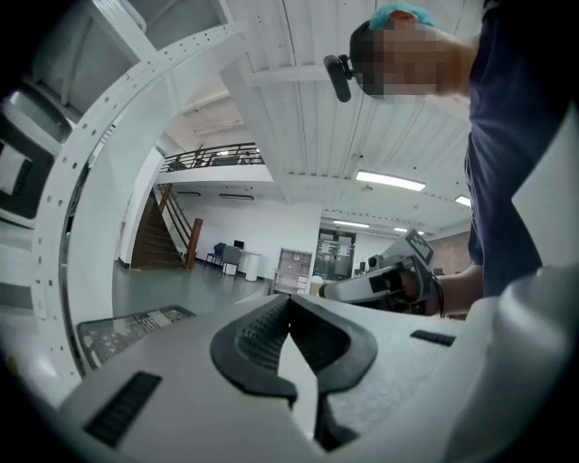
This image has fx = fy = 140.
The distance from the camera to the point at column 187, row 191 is 397.9 cm.
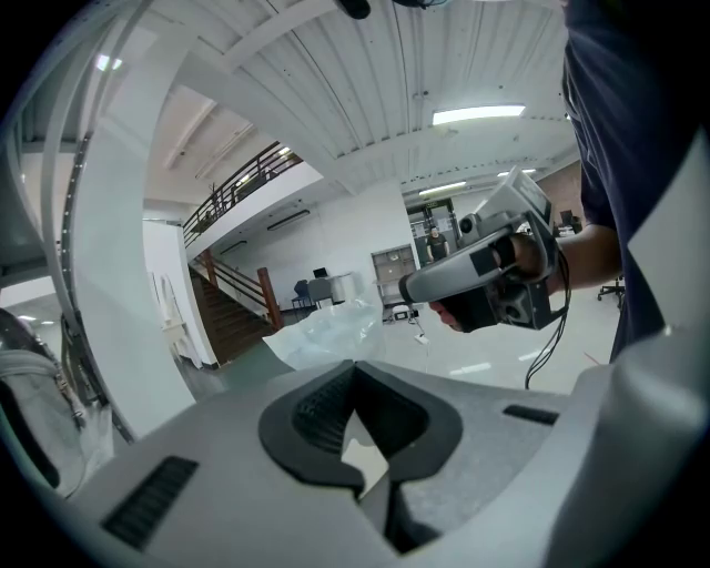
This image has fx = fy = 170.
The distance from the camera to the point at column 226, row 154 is 285.1 cm.
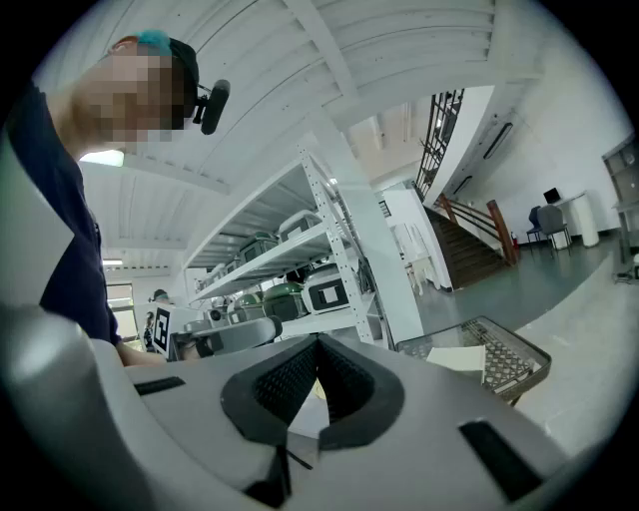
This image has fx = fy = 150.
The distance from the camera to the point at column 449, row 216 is 346.5 cm.
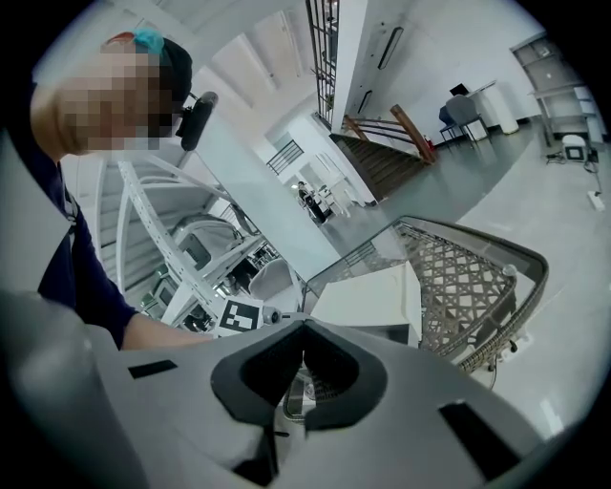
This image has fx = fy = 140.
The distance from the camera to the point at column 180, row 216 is 71.1 cm.
